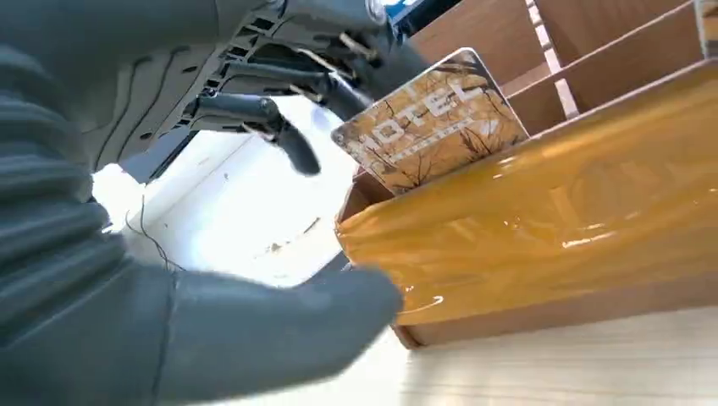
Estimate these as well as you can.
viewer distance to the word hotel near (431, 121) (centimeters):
12
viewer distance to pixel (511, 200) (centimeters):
12
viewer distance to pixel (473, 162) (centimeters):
13
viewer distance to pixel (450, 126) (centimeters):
12
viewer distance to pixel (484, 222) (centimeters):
13
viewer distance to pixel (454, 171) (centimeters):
13
